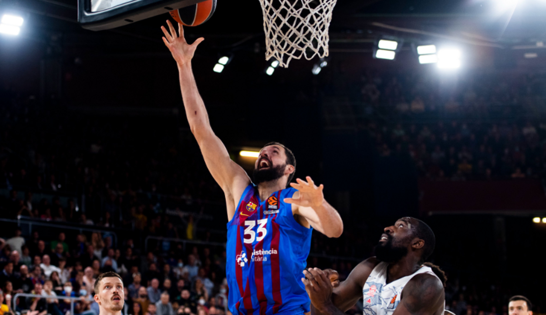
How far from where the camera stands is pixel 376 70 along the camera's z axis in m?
20.1

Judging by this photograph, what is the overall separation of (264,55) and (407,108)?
4812 millimetres

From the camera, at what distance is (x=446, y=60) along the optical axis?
13.2 meters

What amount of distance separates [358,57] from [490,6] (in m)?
8.85

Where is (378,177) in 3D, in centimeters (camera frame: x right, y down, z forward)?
(308, 59, 1672)

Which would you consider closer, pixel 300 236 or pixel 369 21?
pixel 300 236

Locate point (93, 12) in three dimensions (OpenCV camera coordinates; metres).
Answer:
(-1.05, -0.85, 3.34)

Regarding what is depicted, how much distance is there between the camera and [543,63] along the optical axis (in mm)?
20172

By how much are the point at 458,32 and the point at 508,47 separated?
2.20 metres

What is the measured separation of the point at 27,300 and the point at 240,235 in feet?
20.9

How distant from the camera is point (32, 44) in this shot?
1883 centimetres

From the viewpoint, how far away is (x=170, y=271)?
12203 millimetres

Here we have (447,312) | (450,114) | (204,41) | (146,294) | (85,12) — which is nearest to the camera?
(85,12)

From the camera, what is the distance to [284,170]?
12.5 feet

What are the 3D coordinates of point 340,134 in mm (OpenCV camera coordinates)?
(2021, -694, 17078)

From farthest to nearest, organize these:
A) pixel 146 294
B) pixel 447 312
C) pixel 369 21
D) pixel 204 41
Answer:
pixel 204 41
pixel 369 21
pixel 146 294
pixel 447 312

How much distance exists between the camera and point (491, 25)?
13281 mm

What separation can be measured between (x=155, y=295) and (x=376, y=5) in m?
7.57

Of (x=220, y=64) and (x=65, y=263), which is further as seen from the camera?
(x=220, y=64)

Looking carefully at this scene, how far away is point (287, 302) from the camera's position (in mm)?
3375

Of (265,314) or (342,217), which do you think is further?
(342,217)

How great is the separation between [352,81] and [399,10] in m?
7.47

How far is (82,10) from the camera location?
337 cm
